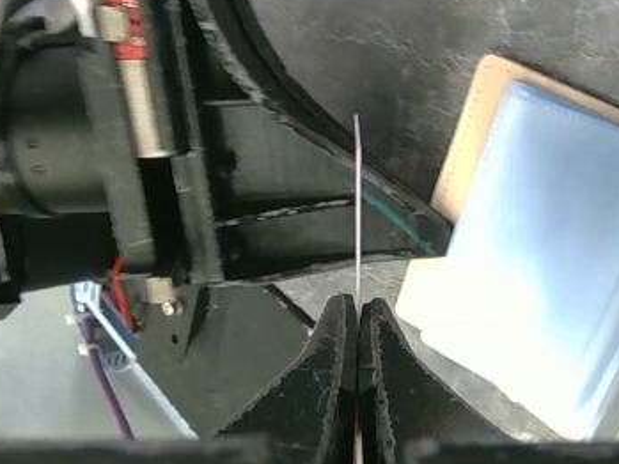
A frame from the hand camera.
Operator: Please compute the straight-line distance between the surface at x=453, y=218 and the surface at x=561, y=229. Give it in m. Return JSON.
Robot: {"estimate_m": 0.042}
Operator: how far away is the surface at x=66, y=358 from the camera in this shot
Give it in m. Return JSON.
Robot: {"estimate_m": 0.528}
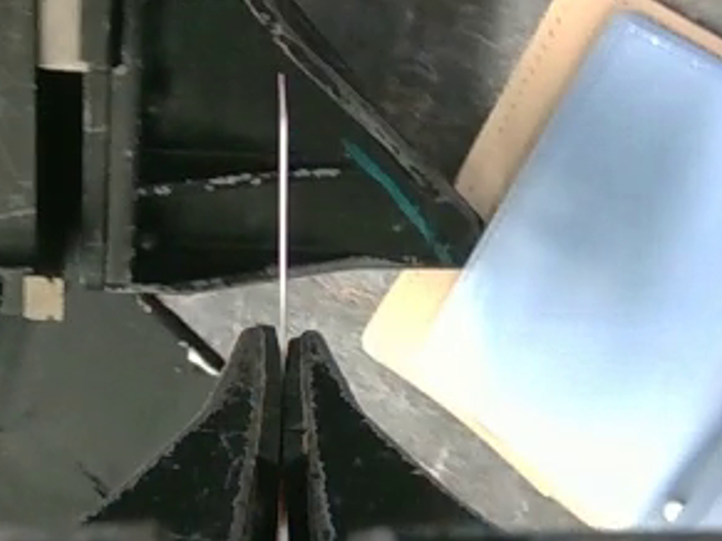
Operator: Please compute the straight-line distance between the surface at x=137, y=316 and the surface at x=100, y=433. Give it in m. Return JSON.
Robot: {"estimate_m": 0.042}
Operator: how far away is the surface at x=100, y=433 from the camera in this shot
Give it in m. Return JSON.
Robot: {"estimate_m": 0.301}
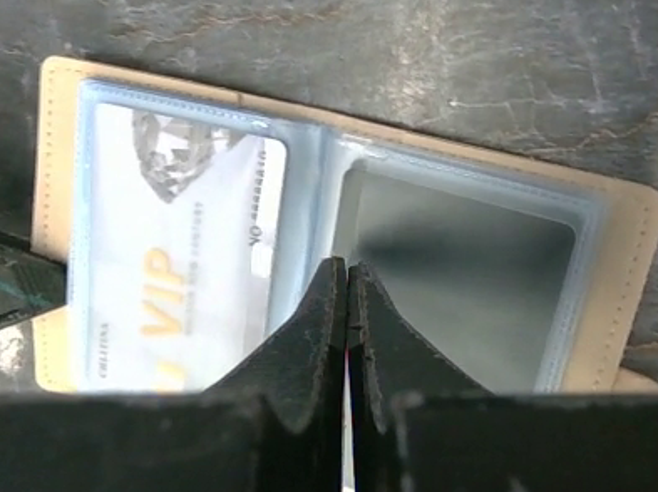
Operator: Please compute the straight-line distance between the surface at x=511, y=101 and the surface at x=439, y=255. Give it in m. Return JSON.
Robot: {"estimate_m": 0.039}
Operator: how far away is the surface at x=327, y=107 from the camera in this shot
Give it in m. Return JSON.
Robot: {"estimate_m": 0.160}
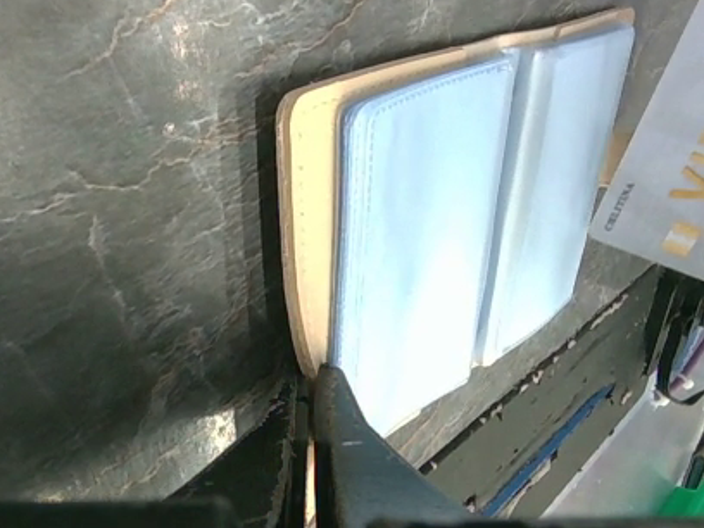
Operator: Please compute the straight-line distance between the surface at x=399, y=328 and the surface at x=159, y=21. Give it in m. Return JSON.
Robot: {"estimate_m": 0.091}
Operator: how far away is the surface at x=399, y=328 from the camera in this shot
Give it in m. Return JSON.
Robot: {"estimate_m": 0.163}
